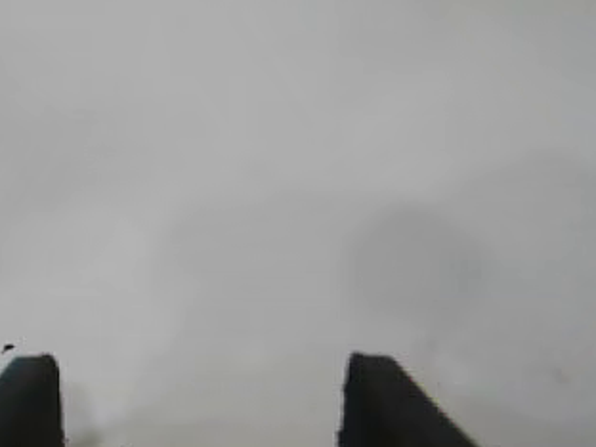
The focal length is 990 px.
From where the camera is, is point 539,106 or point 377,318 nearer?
point 377,318

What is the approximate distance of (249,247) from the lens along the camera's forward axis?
273mm

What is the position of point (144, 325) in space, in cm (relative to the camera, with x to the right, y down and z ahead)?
(-4.0, 2.6, 25.2)

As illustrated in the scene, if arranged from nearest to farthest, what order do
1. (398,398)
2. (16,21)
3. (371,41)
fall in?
(398,398)
(16,21)
(371,41)

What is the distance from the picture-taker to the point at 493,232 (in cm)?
30.9

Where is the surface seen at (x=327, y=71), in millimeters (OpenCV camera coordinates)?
(9, -46, 298)

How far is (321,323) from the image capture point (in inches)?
10.78

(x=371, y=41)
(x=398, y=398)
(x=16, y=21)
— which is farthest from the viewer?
(x=371, y=41)

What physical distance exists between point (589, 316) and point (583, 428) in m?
0.035

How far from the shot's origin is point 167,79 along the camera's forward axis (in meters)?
0.275

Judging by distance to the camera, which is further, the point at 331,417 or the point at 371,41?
the point at 371,41

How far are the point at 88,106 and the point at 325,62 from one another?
7.6cm

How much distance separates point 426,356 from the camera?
281 millimetres

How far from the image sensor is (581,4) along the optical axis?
1.159 feet

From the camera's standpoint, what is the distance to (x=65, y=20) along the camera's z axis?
0.875 feet

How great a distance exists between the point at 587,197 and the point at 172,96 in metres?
0.138

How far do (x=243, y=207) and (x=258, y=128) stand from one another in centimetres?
2.3

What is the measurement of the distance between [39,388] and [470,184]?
0.734 feet

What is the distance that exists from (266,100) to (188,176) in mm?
34

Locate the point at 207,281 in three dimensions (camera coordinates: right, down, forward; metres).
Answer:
(-0.024, 0.016, 0.264)

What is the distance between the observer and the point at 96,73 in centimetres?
26.6

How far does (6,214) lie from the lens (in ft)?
0.812

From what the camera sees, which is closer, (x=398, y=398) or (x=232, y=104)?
(x=398, y=398)
